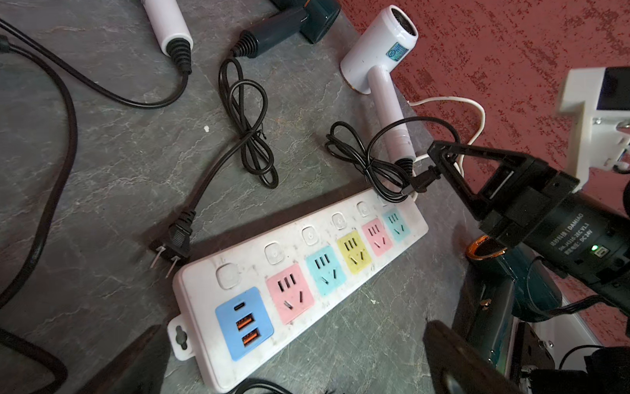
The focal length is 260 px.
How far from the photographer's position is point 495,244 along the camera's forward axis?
1.386 feet

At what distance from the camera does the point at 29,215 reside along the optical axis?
0.518 feet

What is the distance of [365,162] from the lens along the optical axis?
34.0 cm

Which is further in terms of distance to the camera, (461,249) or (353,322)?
(461,249)

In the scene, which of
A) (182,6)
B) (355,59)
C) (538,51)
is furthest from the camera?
(538,51)

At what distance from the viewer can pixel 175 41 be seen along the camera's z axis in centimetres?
24.9

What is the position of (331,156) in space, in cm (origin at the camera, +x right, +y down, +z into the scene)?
(2.0, -5.1, 35.5)

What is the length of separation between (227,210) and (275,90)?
0.597ft

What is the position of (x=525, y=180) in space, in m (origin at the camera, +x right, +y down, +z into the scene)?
(0.171, -0.013, 0.229)

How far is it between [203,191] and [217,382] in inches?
5.16

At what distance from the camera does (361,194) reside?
309mm

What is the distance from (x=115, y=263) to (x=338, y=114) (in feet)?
1.08

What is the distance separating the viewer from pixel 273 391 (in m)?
0.20

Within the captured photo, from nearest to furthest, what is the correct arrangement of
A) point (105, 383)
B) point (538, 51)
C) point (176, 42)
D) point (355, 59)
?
point (105, 383) → point (176, 42) → point (355, 59) → point (538, 51)

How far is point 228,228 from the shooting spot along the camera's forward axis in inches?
9.19

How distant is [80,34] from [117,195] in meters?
0.16

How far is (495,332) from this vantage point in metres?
0.34

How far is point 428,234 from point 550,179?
209 millimetres

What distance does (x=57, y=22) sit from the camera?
21.3 cm

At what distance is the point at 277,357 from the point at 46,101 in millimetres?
262

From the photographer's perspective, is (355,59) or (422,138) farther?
(422,138)

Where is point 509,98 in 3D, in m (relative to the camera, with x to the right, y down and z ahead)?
(0.367, -0.176, 0.522)

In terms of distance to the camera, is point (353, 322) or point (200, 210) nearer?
point (200, 210)
